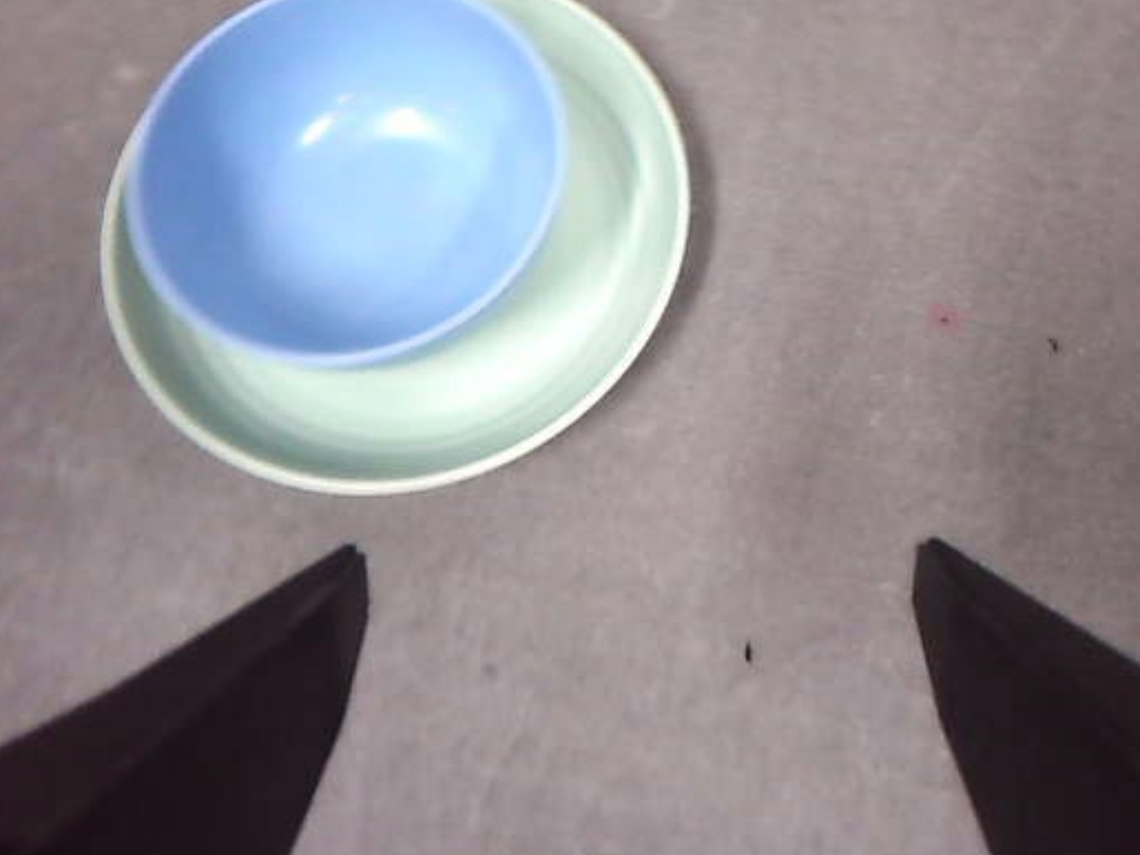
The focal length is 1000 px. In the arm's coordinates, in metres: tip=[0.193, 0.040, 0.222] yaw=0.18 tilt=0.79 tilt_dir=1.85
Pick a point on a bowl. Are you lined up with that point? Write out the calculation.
Bowl: pixel (344, 160)
Spot straight below the gripper: (697, 695)
Error right in the image ≈ -0.128 m
Error up in the image ≈ 0.186 m
Image right, in the arm's axes = (cos(yaw), sin(yaw)) = (cos(0.18), sin(0.18)) = (0.984, 0.179)
Image up, in the arm's axes = (-sin(yaw), cos(yaw)) = (-0.179, 0.984)
Move = error right × image right + error up × image up = -0.128 × (0.984, 0.179) + 0.186 × (-0.179, 0.984) = (-0.159, 0.160) m
Goal = tip + move = (0.193, 0.040) + (-0.159, 0.160) = (0.034, 0.200) m
Distance to move = √((-0.159)² + 0.160²) = 0.226 m
Lined up (within 0.02 m)? 0.226 ≥ 0.02, so no
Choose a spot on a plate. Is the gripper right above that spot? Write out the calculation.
Plate: pixel (598, 284)
Spot straight below the gripper: (697, 695)
Error right in the image ≈ -0.032 m
Error up in the image ≈ 0.135 m
Image right, in the arm's axes = (cos(yaw), sin(yaw)) = (cos(0.18), sin(0.18)) = (0.984, 0.179)
Image up, in the arm's axes = (-sin(yaw), cos(yaw)) = (-0.179, 0.984)
Move = error right × image right + error up × image up = -0.032 × (0.984, 0.179) + 0.135 × (-0.179, 0.984) = (-0.056, 0.127) m
Goal = tip + move = (0.193, 0.040) + (-0.056, 0.127) = (0.137, 0.167) m
Distance to move = √((-0.056)² + 0.127²) = 0.139 m
Lined up (within 0.02 m)? 0.139 ≥ 0.02, so no
